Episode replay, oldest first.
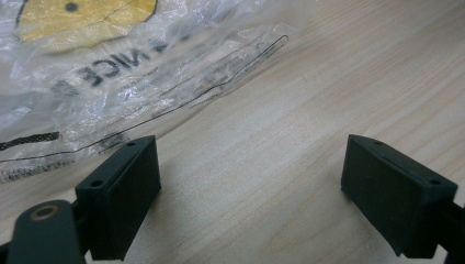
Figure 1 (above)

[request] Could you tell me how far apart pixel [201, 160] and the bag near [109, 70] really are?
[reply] Approximately 3.0 inches.
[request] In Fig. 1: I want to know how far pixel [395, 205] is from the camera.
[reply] It's 2.6 inches away.
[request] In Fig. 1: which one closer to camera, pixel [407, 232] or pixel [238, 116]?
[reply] Should be pixel [407, 232].
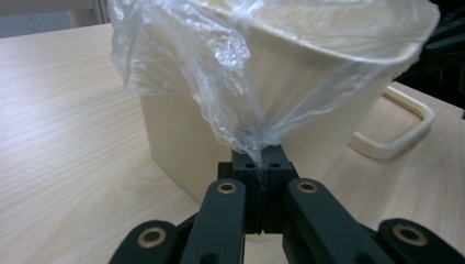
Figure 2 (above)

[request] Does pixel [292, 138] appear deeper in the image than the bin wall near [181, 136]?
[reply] no
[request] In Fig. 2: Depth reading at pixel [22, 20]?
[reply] Estimated at 66.6 inches.
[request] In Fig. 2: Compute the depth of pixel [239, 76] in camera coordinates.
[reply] Estimated at 3.8 inches.
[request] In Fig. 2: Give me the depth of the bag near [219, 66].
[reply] The depth is 3.9 inches.
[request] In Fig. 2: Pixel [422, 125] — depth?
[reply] 11.9 inches, roughly.
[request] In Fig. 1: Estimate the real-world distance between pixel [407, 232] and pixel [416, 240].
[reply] It comes to 0.1 inches.
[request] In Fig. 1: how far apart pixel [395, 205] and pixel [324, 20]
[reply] ~5.1 inches
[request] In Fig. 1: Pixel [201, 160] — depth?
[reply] Depth: 4.3 inches.
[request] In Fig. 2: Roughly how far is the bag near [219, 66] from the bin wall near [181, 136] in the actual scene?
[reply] I get 3.0 inches.
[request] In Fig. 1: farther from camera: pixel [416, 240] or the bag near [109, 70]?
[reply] I think the bag near [109, 70].
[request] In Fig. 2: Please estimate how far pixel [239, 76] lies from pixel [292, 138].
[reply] Straight line: 1.7 inches.
